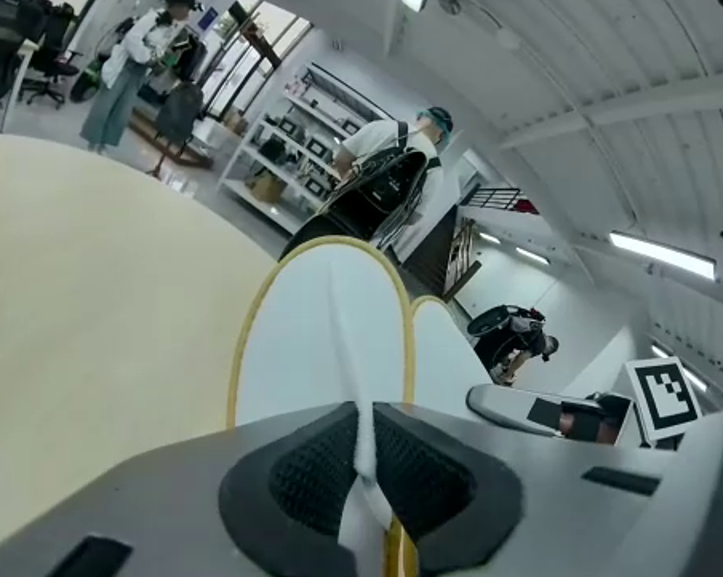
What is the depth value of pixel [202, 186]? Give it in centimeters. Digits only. 251.1
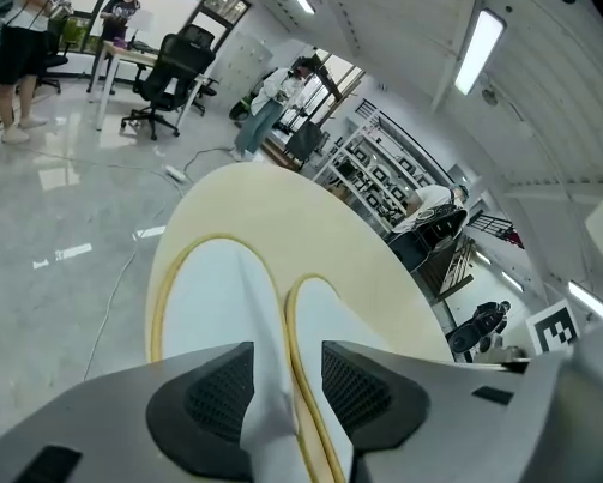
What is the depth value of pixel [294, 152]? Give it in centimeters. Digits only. 212.5
